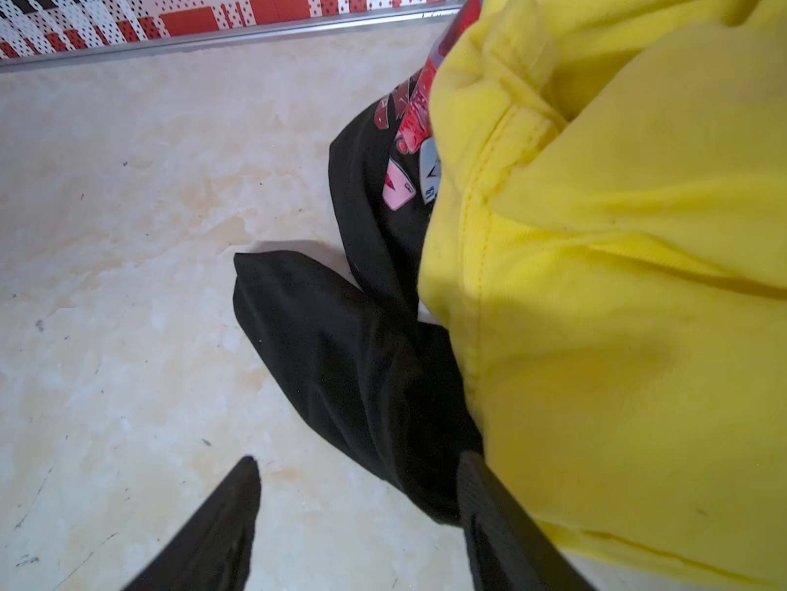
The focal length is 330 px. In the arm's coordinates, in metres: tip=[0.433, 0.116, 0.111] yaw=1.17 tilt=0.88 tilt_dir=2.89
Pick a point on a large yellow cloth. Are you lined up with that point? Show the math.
Large yellow cloth: at (623, 276)
Going straight down, the gripper lands at: (381, 462)
Gap right in the picture ~ 0.083 m
Gap up in the picture ~ 0.052 m
Picture right, in the arm's axes = (cos(yaw), sin(yaw)) = (cos(1.17), sin(1.17)) = (0.390, 0.921)
Picture up, in the arm's axes = (-sin(yaw), cos(yaw)) = (-0.921, 0.390)
Move = gap right * picture right + gap up * picture up = 0.083 * (0.390, 0.921) + 0.052 * (-0.921, 0.390) = (-0.016, 0.097) m
Goal = tip + move = (0.433, 0.116) + (-0.016, 0.097) = (0.417, 0.213) m
Distance to move = sqrt((-0.016)**2 + 0.097**2) = 0.098 m
Lined up (within 0.02 m)? 0.098 >= 0.02, so no
